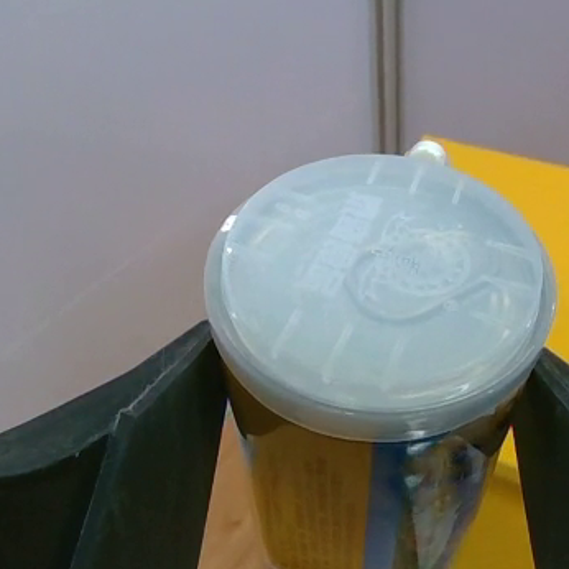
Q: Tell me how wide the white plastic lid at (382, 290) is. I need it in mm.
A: about 62 mm
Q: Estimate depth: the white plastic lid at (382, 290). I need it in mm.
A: about 114 mm
